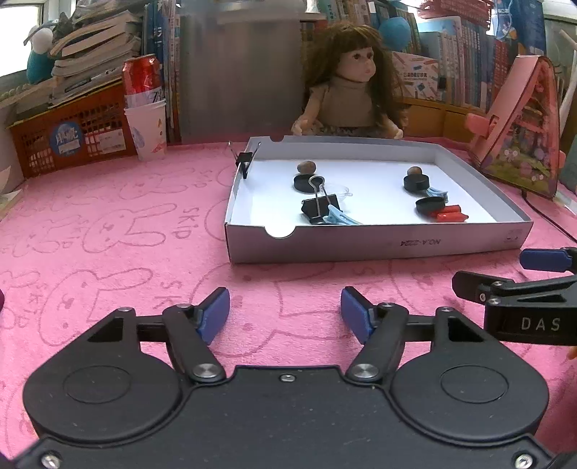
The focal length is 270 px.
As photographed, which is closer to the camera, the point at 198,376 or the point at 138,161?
the point at 198,376

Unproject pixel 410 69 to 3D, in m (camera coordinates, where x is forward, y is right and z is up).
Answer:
(0.438, 0.249, 0.322)

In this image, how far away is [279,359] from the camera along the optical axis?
13.6 centimetres

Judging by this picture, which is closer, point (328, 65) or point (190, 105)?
point (328, 65)

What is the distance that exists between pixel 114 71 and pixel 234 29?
0.231 m

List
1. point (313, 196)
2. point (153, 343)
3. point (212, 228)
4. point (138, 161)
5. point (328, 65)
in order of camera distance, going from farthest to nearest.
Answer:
point (138, 161)
point (328, 65)
point (313, 196)
point (212, 228)
point (153, 343)

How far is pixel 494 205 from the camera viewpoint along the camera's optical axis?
0.255m

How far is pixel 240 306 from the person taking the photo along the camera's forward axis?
0.549ft

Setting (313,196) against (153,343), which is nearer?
(153,343)

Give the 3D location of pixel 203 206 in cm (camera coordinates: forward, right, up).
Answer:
(27.1, -8.8, 2.2)

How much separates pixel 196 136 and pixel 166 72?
5.56 inches

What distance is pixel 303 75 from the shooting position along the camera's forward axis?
15.86 inches

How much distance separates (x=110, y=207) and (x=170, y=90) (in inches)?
10.55

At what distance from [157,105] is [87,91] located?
164 millimetres

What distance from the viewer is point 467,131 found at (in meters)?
0.480

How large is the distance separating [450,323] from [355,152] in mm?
333

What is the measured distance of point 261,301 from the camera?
171 millimetres

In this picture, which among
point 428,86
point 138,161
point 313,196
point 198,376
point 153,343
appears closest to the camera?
point 198,376

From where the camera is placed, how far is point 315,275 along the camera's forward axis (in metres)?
0.190

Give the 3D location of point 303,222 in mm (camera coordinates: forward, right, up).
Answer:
(243, 14, 5)

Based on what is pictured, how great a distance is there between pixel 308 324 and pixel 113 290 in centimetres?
14.7

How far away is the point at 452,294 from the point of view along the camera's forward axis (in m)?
0.171

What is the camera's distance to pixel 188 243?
22.0 centimetres
